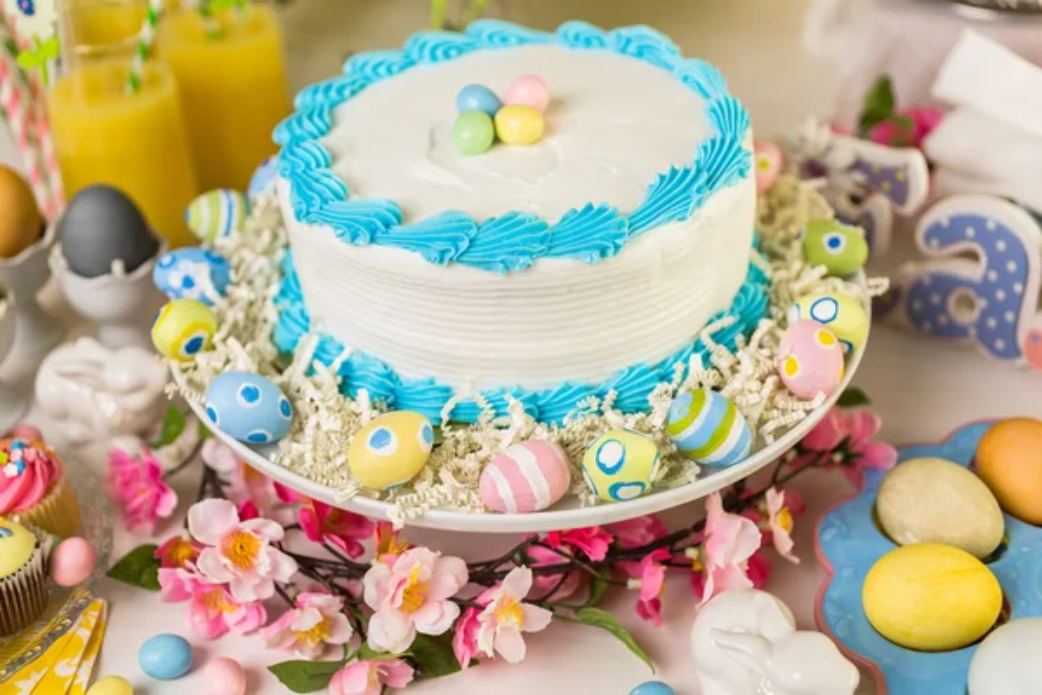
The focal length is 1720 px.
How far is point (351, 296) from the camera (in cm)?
67.7
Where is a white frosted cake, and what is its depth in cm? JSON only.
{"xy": [518, 223], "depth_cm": 64.5}
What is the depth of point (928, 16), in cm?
92.8
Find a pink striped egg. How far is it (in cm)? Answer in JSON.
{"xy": [525, 478], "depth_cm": 62.7}
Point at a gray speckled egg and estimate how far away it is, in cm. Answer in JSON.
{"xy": [105, 233], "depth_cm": 79.6}
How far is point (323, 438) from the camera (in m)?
0.67
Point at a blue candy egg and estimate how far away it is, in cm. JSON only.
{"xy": [249, 407], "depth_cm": 66.0}
